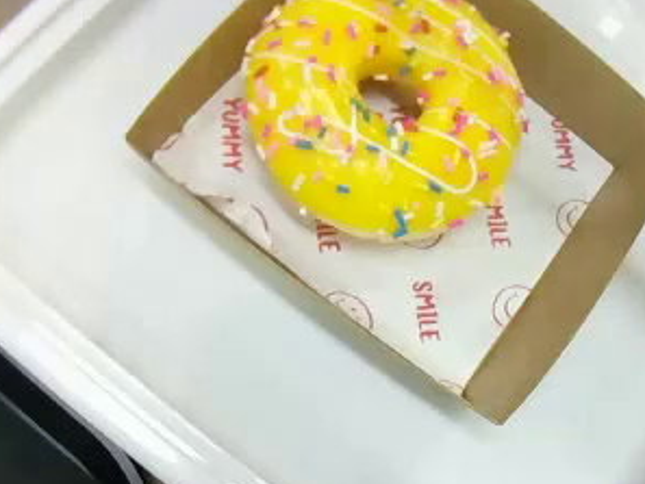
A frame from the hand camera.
Question: Depth reading at pixel (140, 383)? Roughly is fine.
Answer: 0.22 metres

Question: Give the depth of pixel (118, 244) relative to the camera. Roughly is fine.
Answer: 0.24 metres

Question: Pixel (161, 233) is how far from the camera? Roughly is fine.
Answer: 0.24 metres

Question: Which of the two, pixel (235, 18) or pixel (79, 387), is further from the camera?
Answer: pixel (235, 18)

Question: In the actual world, pixel (185, 172) is how far from pixel (161, 233)? Roughly is fine.
Answer: 0.02 metres

Question: Estimate the camera's range to pixel (185, 172). Roughly is fine.
Answer: 0.25 metres

